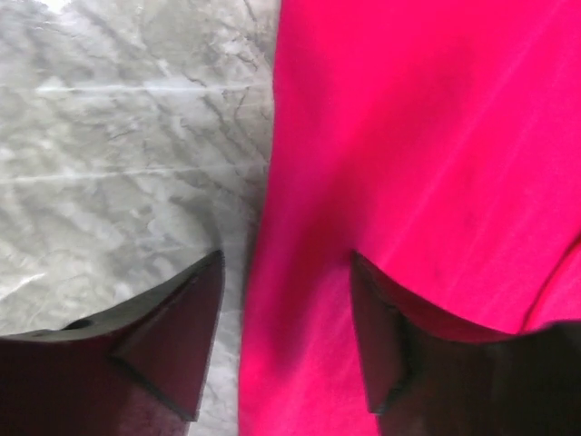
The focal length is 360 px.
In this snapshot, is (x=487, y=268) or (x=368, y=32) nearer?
(x=368, y=32)

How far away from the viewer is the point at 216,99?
11.8 cm

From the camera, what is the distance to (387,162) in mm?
138

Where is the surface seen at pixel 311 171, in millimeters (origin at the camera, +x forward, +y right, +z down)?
(133, 5, -17)

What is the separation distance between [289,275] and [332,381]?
9.1 centimetres

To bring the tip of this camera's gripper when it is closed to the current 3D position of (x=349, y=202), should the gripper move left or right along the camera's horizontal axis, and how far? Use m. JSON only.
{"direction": "right", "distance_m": 0.026}

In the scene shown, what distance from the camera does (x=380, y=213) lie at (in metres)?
0.151

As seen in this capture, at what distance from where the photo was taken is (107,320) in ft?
0.257

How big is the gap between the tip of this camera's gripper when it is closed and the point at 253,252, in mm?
15

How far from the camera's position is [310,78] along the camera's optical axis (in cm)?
11.6

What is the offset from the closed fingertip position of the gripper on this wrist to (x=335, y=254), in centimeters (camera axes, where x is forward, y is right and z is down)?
(0.9, 2.2, -0.1)

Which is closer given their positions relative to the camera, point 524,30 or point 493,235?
point 524,30

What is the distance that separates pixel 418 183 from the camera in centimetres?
14.7

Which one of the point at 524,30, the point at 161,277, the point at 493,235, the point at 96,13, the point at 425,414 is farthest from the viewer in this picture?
the point at 493,235

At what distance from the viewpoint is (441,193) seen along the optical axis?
152 mm

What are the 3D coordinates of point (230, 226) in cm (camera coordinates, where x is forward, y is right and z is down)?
(14.6, -2.8, 0.4)

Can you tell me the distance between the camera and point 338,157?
0.435ft

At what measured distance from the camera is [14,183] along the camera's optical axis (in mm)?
119

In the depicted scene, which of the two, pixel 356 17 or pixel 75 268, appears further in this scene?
pixel 75 268

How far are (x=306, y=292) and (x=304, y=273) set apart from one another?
0.44 inches

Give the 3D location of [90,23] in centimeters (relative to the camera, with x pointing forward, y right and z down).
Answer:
(10.0, -5.9, -5.5)

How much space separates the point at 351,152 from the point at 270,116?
3.3 centimetres

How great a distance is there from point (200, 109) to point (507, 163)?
0.419 ft

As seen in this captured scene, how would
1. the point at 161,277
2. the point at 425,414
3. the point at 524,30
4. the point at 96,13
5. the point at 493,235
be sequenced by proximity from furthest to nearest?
the point at 493,235, the point at 161,277, the point at 524,30, the point at 96,13, the point at 425,414

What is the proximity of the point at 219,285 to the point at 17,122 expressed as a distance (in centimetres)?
8.5

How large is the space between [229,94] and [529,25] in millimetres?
107

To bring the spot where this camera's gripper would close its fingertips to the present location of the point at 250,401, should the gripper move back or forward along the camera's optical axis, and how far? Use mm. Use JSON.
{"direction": "forward", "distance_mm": 55}
